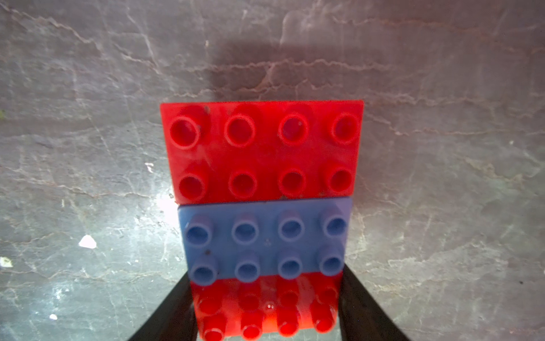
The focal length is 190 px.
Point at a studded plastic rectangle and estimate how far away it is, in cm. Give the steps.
Location: (247, 151)
Opposite edges: (167, 154), (357, 150)
Size in the image = sqrt((357 - 167)**2 + (154 - 150)**2) = 190 px
True size ~ 6.3 cm
Depth = focal length * true size / size in the image = 190 * 6.3 / 190 = 6.3 cm
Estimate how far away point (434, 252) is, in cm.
13.4
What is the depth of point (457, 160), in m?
0.113
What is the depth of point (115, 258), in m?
0.114
